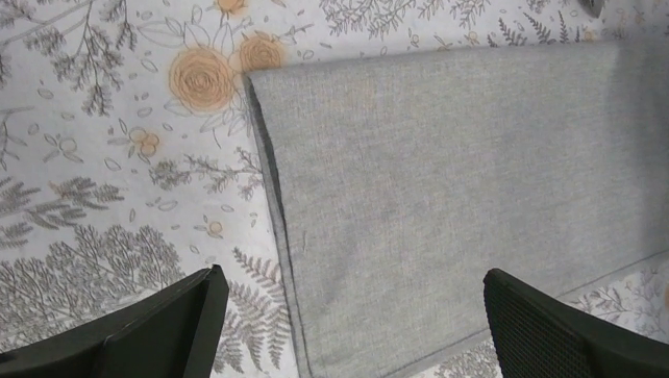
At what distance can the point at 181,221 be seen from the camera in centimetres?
28.6

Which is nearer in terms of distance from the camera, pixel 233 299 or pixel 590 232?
pixel 233 299

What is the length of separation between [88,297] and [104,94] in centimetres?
11.9

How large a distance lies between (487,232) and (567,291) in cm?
12.5

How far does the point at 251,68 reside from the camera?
30.0 centimetres

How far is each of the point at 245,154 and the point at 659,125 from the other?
1.466 feet

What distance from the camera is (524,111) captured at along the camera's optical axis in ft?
1.29

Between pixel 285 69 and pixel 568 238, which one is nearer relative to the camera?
pixel 285 69

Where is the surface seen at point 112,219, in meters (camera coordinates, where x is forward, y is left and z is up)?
(0.270, 0.131, -0.018)

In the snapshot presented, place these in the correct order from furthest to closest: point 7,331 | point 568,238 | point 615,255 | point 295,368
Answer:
point 615,255 > point 568,238 > point 295,368 > point 7,331

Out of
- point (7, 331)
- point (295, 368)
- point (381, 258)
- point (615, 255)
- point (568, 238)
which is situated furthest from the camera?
point (615, 255)

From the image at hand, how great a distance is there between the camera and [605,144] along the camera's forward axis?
437mm

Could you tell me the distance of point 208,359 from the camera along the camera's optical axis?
13.3cm

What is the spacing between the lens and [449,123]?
0.36 metres

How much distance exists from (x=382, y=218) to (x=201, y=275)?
0.22 metres

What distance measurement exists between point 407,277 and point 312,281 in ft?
0.27

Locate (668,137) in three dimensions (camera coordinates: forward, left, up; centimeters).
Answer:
(47.7, -37.0, 5.7)

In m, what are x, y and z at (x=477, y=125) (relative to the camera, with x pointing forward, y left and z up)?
(0.373, -0.120, 0.053)

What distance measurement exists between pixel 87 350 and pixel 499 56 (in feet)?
1.24

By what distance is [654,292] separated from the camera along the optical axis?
1.581ft

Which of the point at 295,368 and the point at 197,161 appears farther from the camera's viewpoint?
the point at 295,368

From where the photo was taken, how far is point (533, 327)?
102mm

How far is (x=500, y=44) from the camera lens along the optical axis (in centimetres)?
38.0
